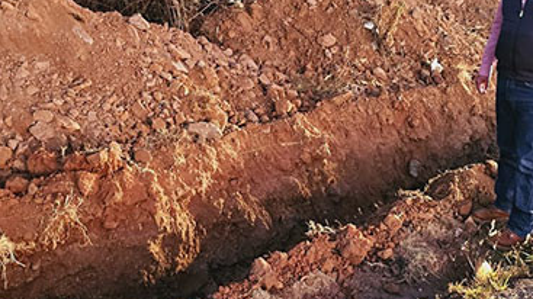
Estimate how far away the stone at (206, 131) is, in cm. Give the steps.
Edges: (186, 131), (222, 131)
Physical size: about 26.7 cm
Size in the image = 222 - 186 = 36 px
Focal length: about 750 px
Distance = focal length * physical size / size in the image = 750 * 26.7 / 36 = 556.2 cm
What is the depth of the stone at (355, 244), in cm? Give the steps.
Edges: (340, 235), (367, 257)
Physical size: about 21.9 cm
Size in the image = sqrt((367 - 340)^2 + (257 - 235)^2) = 35 px
Distance = focal length * physical size / size in the image = 750 * 21.9 / 35 = 469.3 cm
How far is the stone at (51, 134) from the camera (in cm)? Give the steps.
Edges: (31, 136), (67, 136)
Physical size: about 25.6 cm
Size in the image = 67 - 31 = 36 px
Distance = focal length * physical size / size in the image = 750 * 25.6 / 36 = 533.3 cm
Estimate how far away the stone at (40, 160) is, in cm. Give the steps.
Edges: (25, 163), (60, 164)
Physical size: about 23.6 cm
Size in the image = sqrt((60 - 25)^2 + (164 - 163)^2) = 35 px
Distance = focal length * physical size / size in the image = 750 * 23.6 / 35 = 505.7 cm
